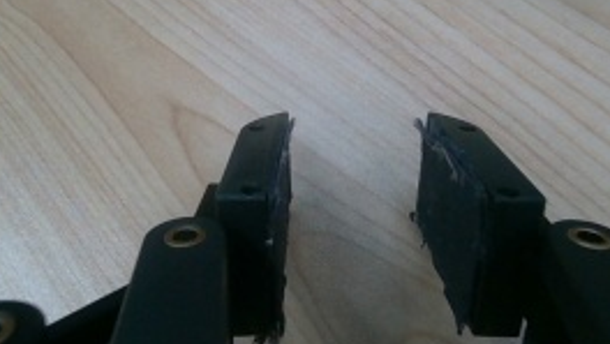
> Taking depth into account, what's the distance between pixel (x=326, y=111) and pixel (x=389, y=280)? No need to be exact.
Approx. 4 centimeters
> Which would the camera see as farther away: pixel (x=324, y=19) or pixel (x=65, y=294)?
Pixel (x=324, y=19)
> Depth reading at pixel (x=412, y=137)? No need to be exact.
Approx. 12 centimeters
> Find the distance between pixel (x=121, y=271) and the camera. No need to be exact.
Approx. 11 centimeters
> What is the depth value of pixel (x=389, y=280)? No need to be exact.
Approx. 11 centimeters
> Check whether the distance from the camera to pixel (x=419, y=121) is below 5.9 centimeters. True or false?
False
